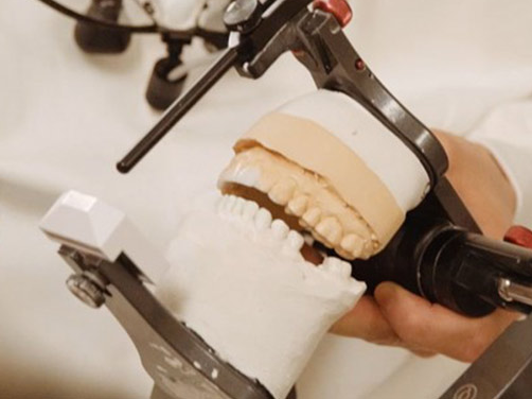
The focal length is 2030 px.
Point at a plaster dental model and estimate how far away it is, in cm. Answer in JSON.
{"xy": [329, 173], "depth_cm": 65.5}
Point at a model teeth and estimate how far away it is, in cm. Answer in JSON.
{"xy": [297, 201], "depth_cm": 65.3}
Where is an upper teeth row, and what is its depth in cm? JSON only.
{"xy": [299, 208], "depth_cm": 65.3}
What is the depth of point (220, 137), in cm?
84.9
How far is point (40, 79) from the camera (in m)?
0.823
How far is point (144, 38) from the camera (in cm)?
84.4
